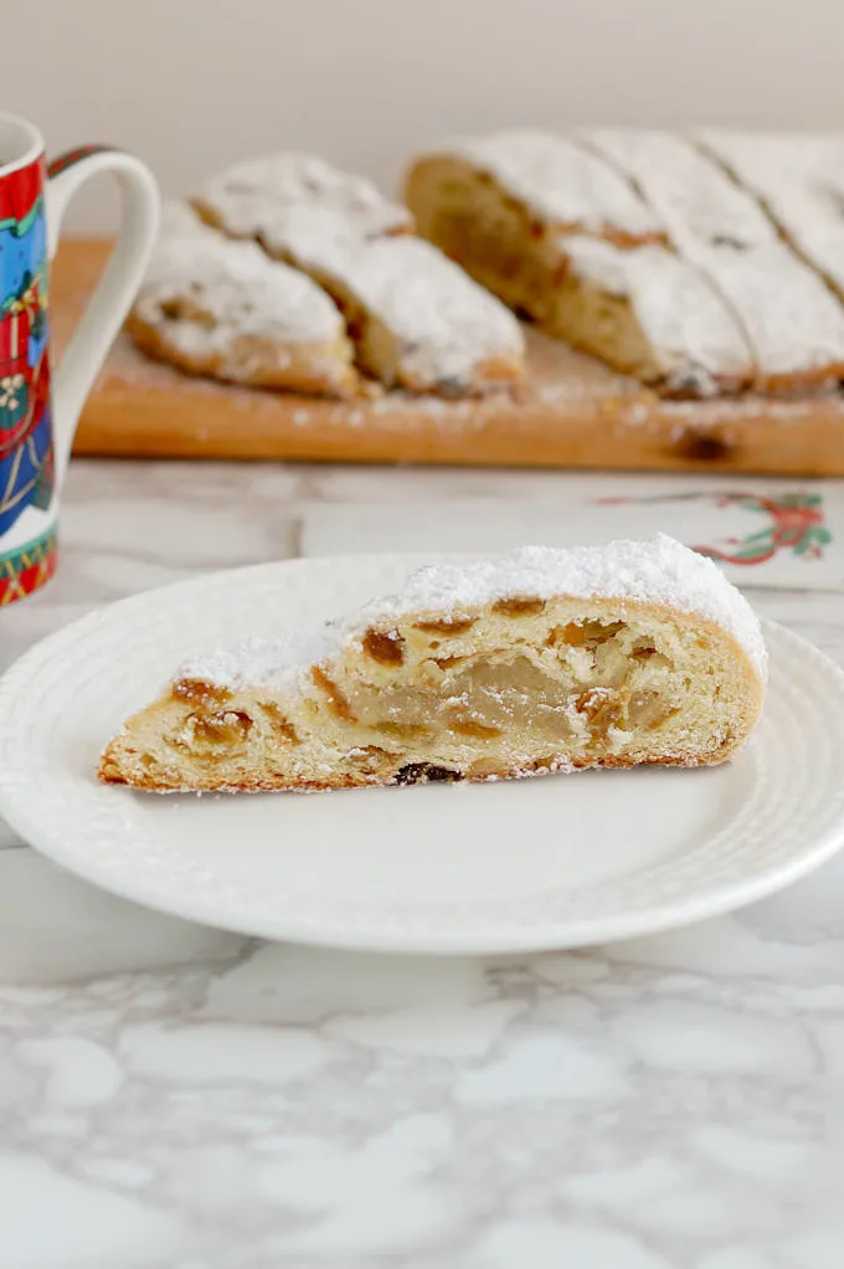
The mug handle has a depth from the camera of 62.5 cm.
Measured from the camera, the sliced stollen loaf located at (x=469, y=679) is 50.6 cm away.
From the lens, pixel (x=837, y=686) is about 52.2 cm away.
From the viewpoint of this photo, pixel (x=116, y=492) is 67.7 cm away.
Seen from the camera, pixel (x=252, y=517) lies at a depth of 66.3 cm.
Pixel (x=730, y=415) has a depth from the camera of 68.6 cm.
